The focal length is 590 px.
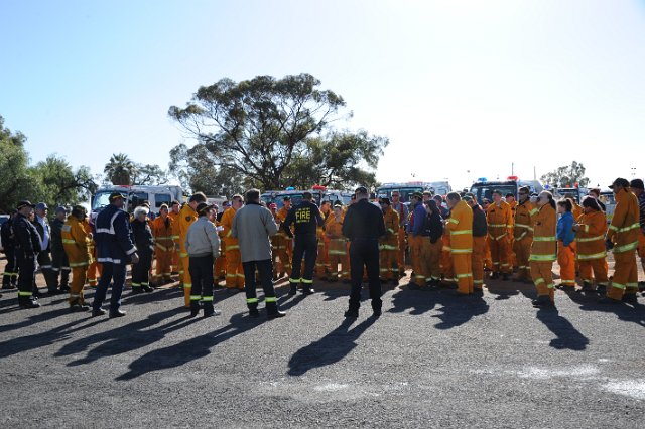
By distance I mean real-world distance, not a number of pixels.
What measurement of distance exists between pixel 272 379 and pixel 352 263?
4.02 m

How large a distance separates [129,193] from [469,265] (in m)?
16.9

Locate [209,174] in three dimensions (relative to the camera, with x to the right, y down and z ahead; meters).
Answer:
(-10.02, -3.52, 52.28)

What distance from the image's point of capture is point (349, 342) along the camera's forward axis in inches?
291

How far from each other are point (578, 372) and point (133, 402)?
4246mm

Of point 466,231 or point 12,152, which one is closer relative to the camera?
point 466,231

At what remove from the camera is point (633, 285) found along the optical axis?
10.2 meters

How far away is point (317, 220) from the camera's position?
1210 cm

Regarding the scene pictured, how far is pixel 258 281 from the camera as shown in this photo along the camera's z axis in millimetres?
13906

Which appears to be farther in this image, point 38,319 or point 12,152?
point 12,152

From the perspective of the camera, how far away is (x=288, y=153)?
4812 cm

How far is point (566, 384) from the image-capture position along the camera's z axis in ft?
17.9

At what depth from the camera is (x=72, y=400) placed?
5312 millimetres

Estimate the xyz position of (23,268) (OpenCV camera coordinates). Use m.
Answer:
(-5.62, 1.01, 11.12)

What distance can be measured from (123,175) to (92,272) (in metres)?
67.2

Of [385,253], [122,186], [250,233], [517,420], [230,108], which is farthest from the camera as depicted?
[230,108]

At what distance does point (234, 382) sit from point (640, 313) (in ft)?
21.8

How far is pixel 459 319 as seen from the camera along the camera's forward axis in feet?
29.0

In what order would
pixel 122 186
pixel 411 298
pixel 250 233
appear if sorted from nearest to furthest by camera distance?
pixel 250 233 → pixel 411 298 → pixel 122 186

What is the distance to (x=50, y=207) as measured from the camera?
52938mm

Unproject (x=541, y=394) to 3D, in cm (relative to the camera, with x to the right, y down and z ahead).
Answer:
(192, 157, 517)

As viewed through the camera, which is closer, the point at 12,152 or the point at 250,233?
the point at 250,233

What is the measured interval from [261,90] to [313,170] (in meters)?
7.83
